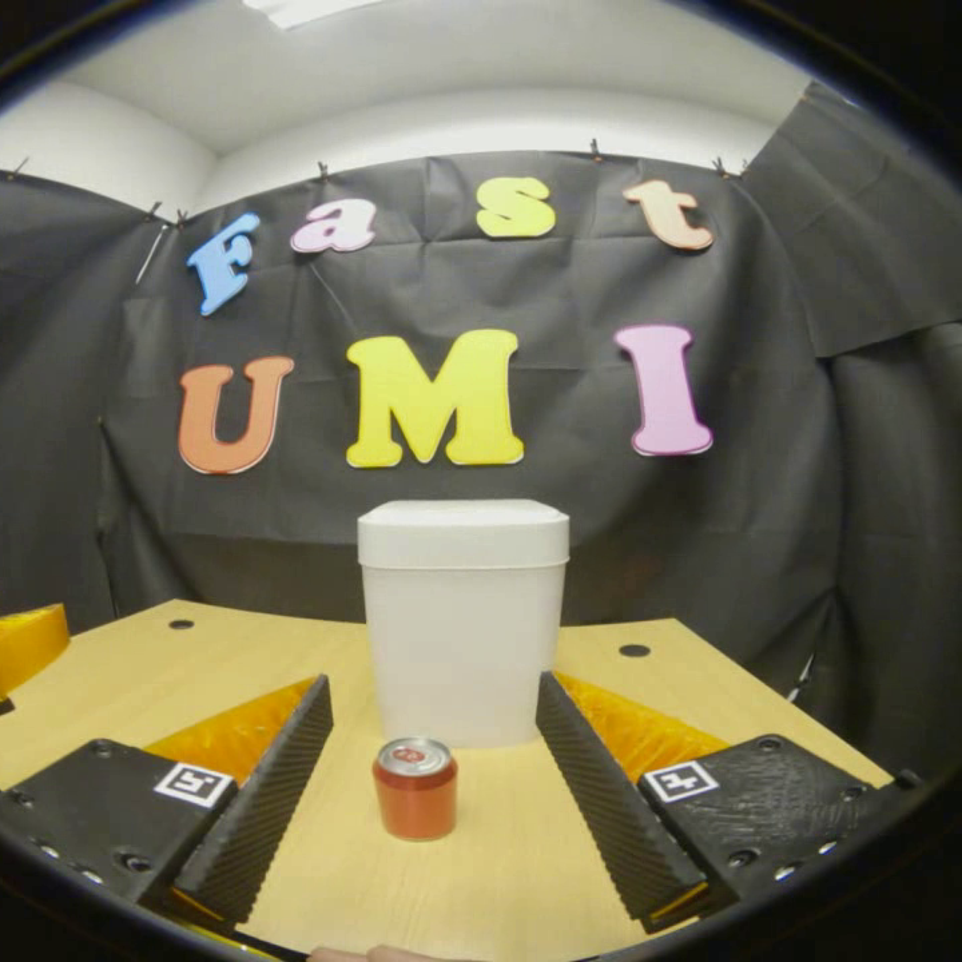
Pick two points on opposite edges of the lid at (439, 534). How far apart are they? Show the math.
Physical span ~ 18.5 cm
Edges: (358, 534), (568, 534)
Apparent span = 568 - 358 = 210 px
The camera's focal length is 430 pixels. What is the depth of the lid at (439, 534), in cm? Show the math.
Distance = focal length * physical span / apparent span = 430 * 18.5 / 210 = 37.9 cm
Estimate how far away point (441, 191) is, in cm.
80.2
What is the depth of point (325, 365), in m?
0.850
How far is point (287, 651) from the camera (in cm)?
64.5
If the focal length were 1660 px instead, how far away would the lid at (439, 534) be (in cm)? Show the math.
Distance = focal length * physical span / apparent span = 1660 * 18.5 / 210 = 146.2 cm
